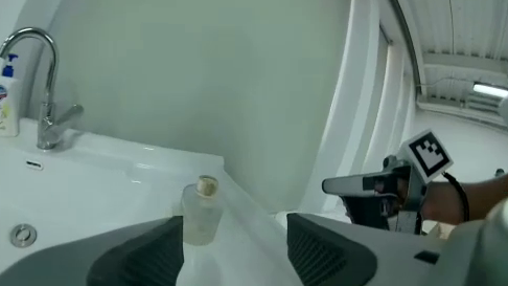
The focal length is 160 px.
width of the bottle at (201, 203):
5.8 centimetres.
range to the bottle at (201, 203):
20.8 centimetres.
